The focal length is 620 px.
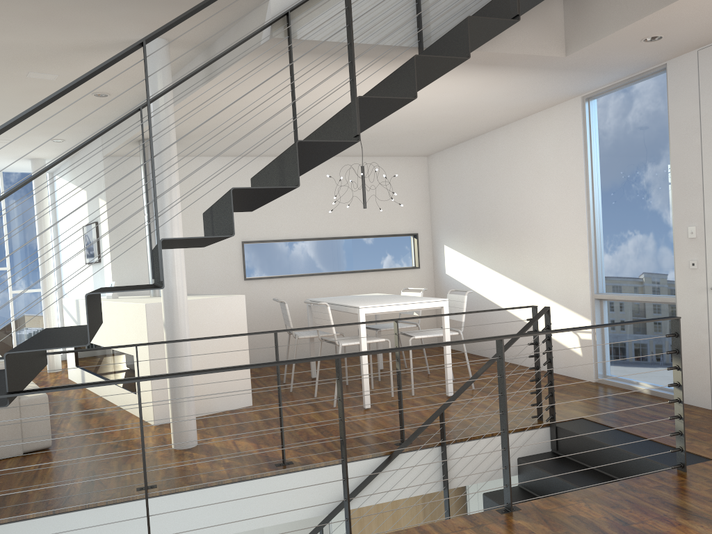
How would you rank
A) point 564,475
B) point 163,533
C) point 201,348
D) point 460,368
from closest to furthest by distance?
point 163,533
point 564,475
point 201,348
point 460,368

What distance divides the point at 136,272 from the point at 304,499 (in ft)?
11.9

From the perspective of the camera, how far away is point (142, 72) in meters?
4.16

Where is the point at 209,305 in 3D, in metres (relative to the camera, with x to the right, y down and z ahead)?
(-1.07, 0.16, 4.49)

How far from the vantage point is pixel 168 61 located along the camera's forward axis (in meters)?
3.61

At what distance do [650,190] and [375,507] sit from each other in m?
2.88

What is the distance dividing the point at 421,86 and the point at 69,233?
5.84m

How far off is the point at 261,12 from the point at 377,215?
3.86 m

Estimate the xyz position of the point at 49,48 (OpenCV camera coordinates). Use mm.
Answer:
(-1800, -1380, 3622)

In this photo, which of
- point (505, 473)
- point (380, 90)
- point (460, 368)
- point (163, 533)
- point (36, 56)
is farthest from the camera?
point (460, 368)

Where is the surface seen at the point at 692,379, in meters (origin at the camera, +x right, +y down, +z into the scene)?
(2.14, 0.61, 3.91)

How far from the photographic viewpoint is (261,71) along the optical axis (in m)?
3.64

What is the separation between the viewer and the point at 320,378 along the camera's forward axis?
5604mm

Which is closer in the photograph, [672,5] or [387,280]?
[672,5]

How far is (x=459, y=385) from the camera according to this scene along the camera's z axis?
4946 mm

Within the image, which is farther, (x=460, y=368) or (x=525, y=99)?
(x=460, y=368)

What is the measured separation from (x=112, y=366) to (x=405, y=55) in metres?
3.37

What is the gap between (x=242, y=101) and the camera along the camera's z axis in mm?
4265

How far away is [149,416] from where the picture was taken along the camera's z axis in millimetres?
4320

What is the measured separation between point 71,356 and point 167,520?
12.7 feet

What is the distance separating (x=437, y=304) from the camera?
451 centimetres

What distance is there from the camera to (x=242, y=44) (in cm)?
339

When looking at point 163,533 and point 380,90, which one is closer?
point 380,90
